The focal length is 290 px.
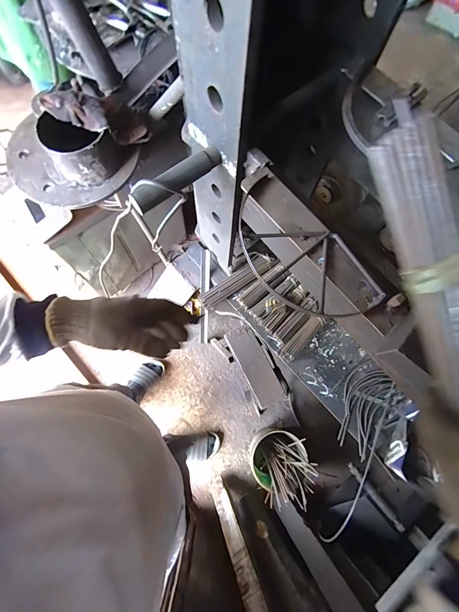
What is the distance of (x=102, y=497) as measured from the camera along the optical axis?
248mm

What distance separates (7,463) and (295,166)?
789 mm

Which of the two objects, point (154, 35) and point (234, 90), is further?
point (154, 35)

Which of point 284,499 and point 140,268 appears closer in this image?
point 284,499

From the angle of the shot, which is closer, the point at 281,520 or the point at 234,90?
the point at 234,90

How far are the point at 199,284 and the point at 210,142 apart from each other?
2.183 ft

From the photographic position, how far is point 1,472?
21.2 centimetres

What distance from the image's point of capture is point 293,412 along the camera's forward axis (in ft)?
3.921

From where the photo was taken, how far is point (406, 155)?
0.656 ft

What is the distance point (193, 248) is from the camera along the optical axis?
1125 millimetres

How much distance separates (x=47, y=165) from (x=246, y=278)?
0.581 metres

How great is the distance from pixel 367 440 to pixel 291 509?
361 mm

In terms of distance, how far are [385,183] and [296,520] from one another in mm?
1043

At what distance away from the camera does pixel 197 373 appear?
1.248 meters

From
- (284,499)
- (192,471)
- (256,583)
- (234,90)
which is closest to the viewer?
(234,90)

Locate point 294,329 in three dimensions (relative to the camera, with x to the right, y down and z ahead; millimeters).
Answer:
(196, 70, 891)

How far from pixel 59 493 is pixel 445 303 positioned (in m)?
0.326

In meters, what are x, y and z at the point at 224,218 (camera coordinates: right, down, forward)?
(-0.011, -0.185, 0.623)

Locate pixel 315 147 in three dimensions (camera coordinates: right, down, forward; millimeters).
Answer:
(207, -382, 708)

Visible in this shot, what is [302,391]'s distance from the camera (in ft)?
3.984

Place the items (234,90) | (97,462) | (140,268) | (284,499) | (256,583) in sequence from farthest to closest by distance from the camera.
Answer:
(140,268), (284,499), (256,583), (234,90), (97,462)

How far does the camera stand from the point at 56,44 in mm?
683

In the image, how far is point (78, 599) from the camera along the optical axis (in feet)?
0.624
